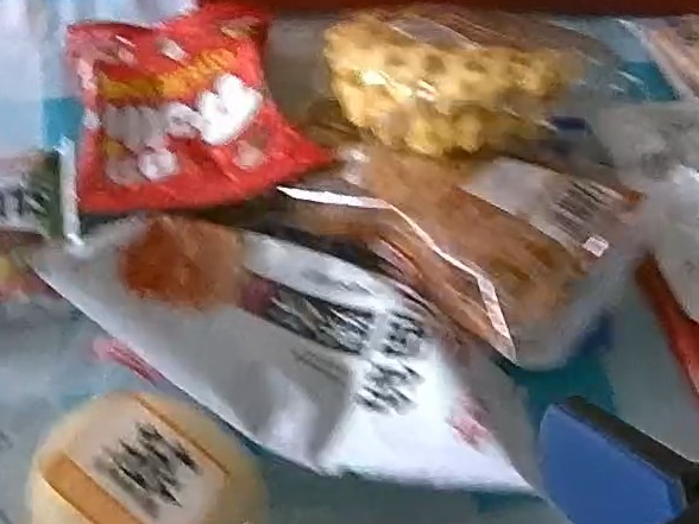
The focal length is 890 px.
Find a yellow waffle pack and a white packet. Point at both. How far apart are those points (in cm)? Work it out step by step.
Yellow waffle pack: pixel (440, 80), depth ≈ 26.6 cm
White packet: pixel (335, 334), depth ≈ 23.2 cm
Difference in the image plane ≈ 8.0 cm
Depth difference = 26.6 - 23.2 = 3.4 cm
Distance = sqrt(difference in the image plane^2 + depth difference^2) = sqrt(8.0^2 + 3.4^2) = 8.7 cm
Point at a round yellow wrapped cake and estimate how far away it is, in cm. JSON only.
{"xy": [143, 507], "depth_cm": 18.9}
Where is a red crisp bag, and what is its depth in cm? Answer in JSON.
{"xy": [178, 119], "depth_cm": 29.0}
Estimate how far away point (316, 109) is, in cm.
30.0
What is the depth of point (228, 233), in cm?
25.0
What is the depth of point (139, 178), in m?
0.271
